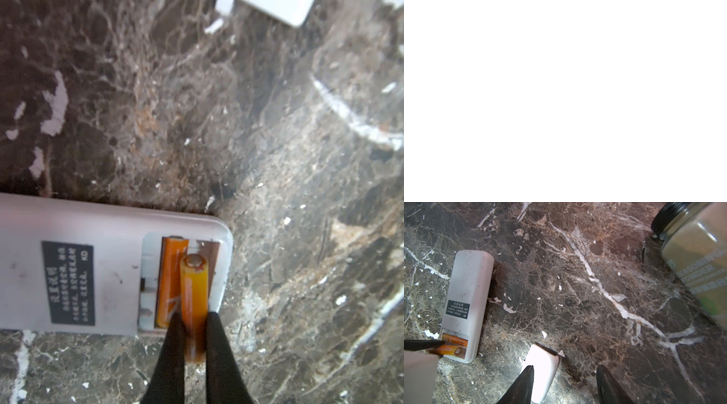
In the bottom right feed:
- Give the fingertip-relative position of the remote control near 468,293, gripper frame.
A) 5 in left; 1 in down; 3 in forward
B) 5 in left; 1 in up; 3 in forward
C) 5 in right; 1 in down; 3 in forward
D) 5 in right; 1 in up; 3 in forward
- B) 5 in left; 1 in up; 3 in forward
